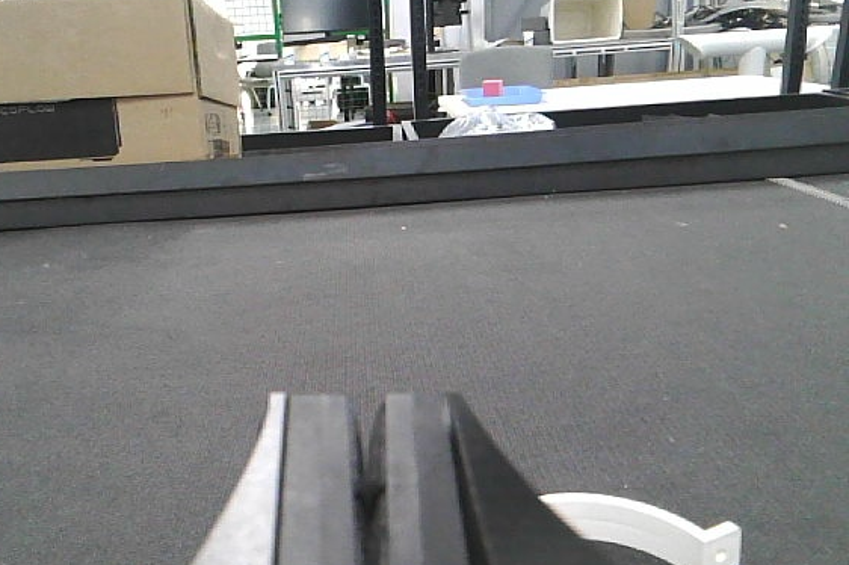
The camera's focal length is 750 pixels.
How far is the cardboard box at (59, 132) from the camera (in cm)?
96.9
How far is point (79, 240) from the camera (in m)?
0.932
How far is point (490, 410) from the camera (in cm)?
46.5
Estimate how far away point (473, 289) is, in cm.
66.1
